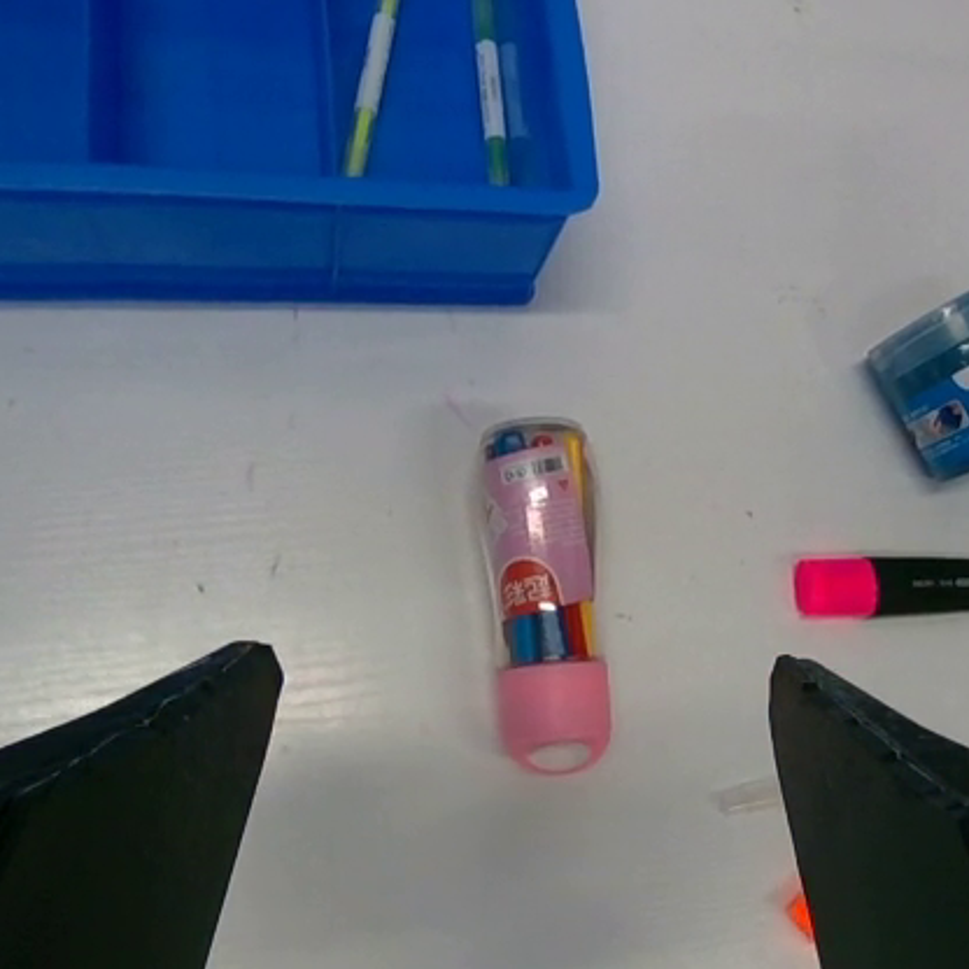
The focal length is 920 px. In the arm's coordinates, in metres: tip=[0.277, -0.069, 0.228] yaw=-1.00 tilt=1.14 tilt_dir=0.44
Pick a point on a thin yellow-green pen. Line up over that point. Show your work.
Thin yellow-green pen: at (380, 40)
Going straight down, the gripper lands at: (386, 735)
Error right in the picture ≈ -0.020 m
Error up in the picture ≈ 0.300 m
Picture right, in the arm's axes = (cos(yaw), sin(yaw)) = (cos(-1.00), sin(-1.00)) = (0.540, -0.841)
Picture up, in the arm's axes = (-sin(yaw), cos(yaw)) = (0.841, 0.540)
Move = error right × picture right + error up × picture up = -0.020 × (0.540, -0.841) + 0.300 × (0.841, 0.540) = (0.241, 0.179) m
New position = tip + move = (0.277, -0.069) + (0.241, 0.179) = (0.518, 0.110) m
Distance to move = √(0.241² + 0.179²) = 0.300 m
Lined up before moving (within 0.02 m)? 0.300 ≥ 0.02, so no
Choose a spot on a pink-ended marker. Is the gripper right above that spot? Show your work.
Pink-ended marker: at (842, 583)
Going straight down, the gripper lands at: (386, 735)
Error right in the picture ≈ 0.191 m
Error up in the picture ≈ 0.068 m
Picture right, in the arm's axes = (cos(yaw), sin(yaw)) = (cos(-1.00), sin(-1.00)) = (0.540, -0.841)
Picture up, in the arm's axes = (-sin(yaw), cos(yaw)) = (0.841, 0.540)
Move = error right × picture right + error up × picture up = 0.191 × (0.540, -0.841) + 0.068 × (0.841, 0.540) = (0.160, -0.124) m
New position = tip + move = (0.277, -0.069) + (0.160, -0.124) = (0.437, -0.193) m
Distance to move = √(0.160² + (-0.124)²) = 0.202 m
Lined up (within 0.02 m)? 0.202 ≥ 0.02, so no
